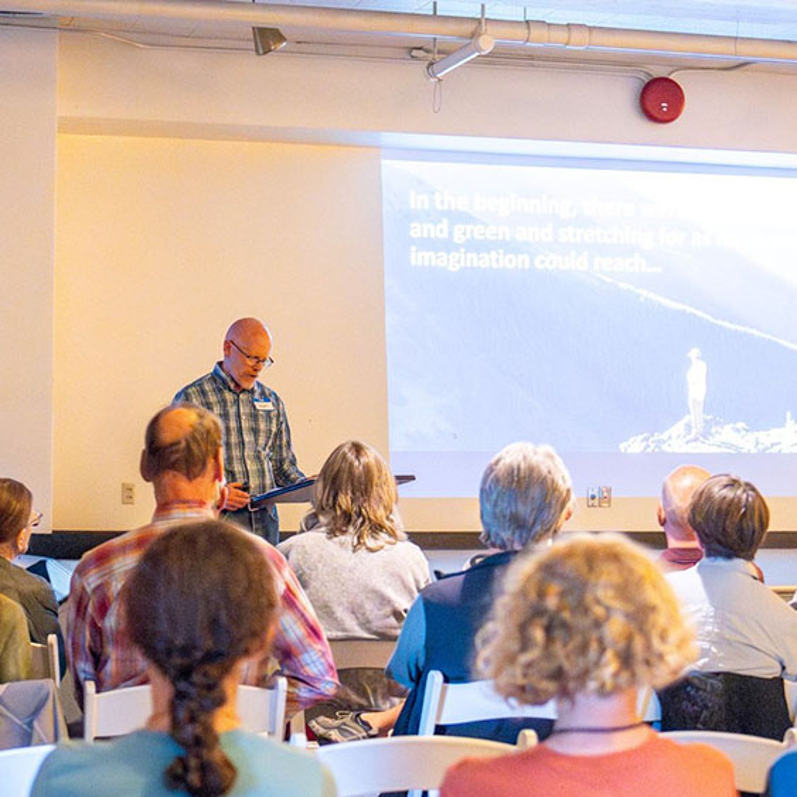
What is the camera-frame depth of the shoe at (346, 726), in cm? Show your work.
Opposite edges: (311, 732), (370, 723)
True size across the line of sight ~ 16.0 cm
Size in pixels = sqrt((370 - 311)**2 + (732 - 723)**2) = 60 px
Focal length ~ 1260 px
Distance = focal length * true size / size in pixels = 1260 * 16.0 / 60 = 336.0 cm
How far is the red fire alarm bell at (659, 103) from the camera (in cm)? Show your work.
Opposite edges: (661, 76), (661, 124)
True size across the line of sight ~ 25.1 cm
Size in pixels = 124 - 76 = 48 px
Distance = focal length * true size / size in pixels = 1260 * 25.1 / 48 = 658.9 cm
